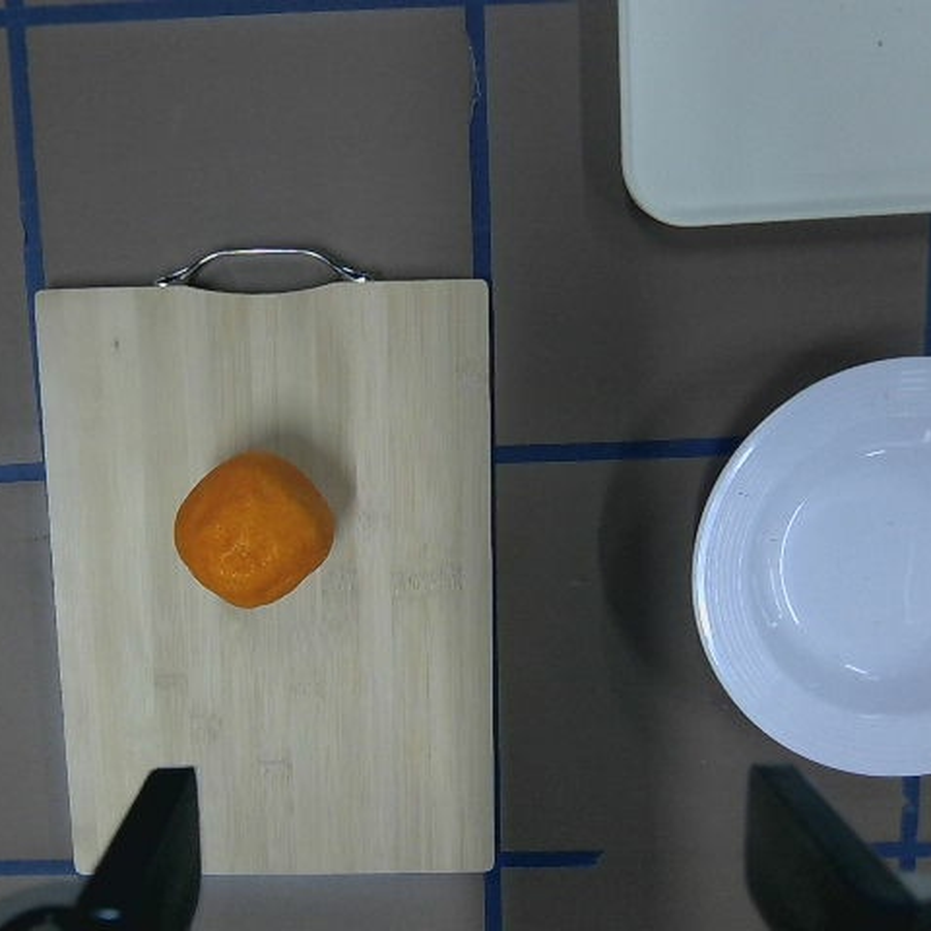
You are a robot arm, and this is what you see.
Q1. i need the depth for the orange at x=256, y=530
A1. 425 mm

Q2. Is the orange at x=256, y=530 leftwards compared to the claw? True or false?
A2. true

